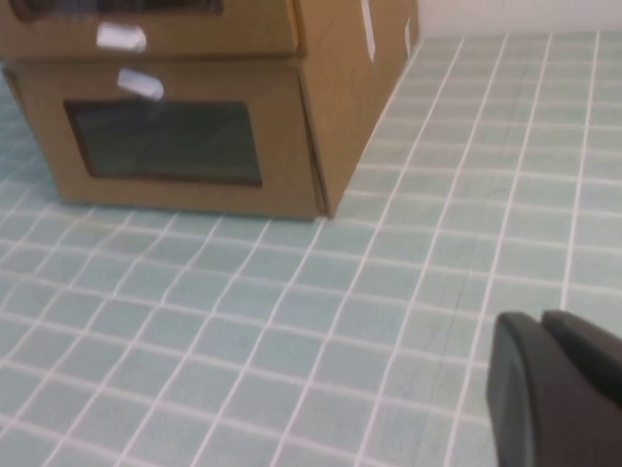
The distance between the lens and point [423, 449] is 35.1 cm.
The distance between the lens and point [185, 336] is 45.5 cm.
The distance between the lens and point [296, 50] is 43.2 cm.
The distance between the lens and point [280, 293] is 47.2 cm.
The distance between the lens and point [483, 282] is 44.2 cm.
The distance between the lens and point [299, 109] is 46.2 cm.
